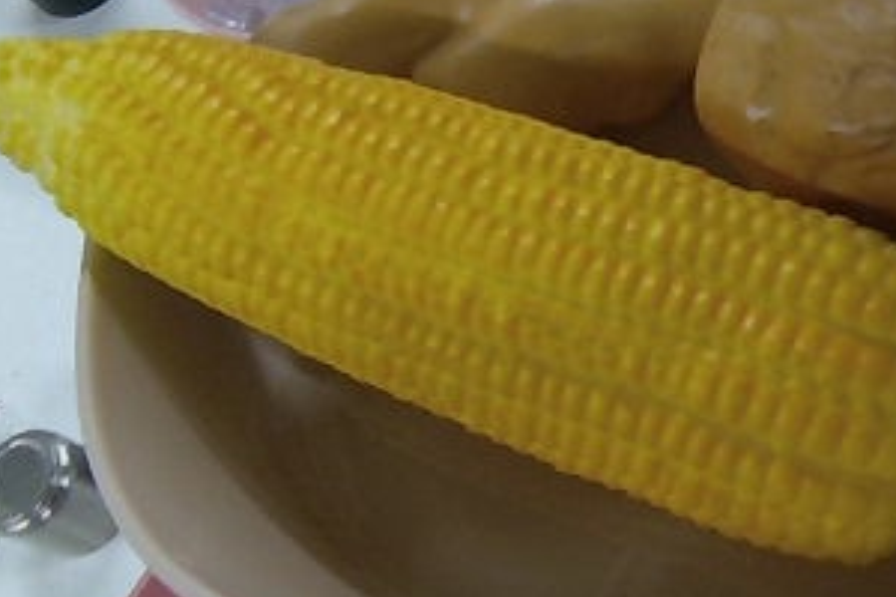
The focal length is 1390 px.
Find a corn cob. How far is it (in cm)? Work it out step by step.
Position in the image: (715, 347)
Endpoints: (497, 440), (598, 141)
Size in pixels = √((598 − 497)² + (440 − 141)²) = 316 px
Real size ≈ 4.0 cm
Depth = focal length × real size / size in pixels = 1390 × 4.0 / 316 = 17.6 cm
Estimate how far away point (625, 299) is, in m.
0.16
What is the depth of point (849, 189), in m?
0.17
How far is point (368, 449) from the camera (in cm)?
21.5
